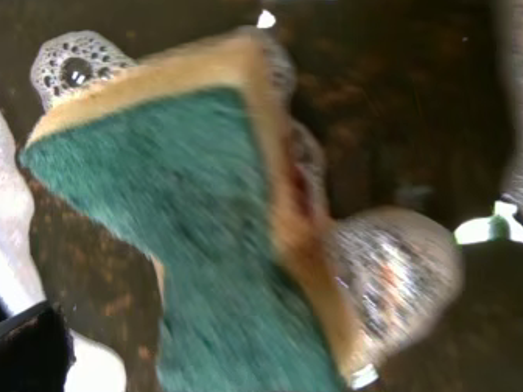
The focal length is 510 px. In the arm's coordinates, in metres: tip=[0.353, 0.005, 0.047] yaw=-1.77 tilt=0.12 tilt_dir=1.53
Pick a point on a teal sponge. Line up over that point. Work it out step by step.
Teal sponge: pixel (154, 165)
Spot straight below the gripper: (328, 208)
Error right in the image ≈ -0.038 m
Error up in the image ≈ 0.020 m
Image right, in the arm's axes = (cos(yaw), sin(yaw)) = (cos(-1.77), sin(-1.77)) = (-0.198, -0.980)
Image up, in the arm's axes = (-sin(yaw), cos(yaw)) = (0.980, -0.198)
Move = error right × image right + error up × image up = -0.038 × (-0.198, -0.980) + 0.020 × (0.980, -0.198) = (0.027, 0.033) m
Target = tip + move = (0.353, 0.005) + (0.027, 0.033) = (0.380, 0.038) m
Distance to move = √(0.027² + 0.033²) = 0.043 m
Already lined up (within 0.02 m)? 0.043 ≥ 0.02, so no
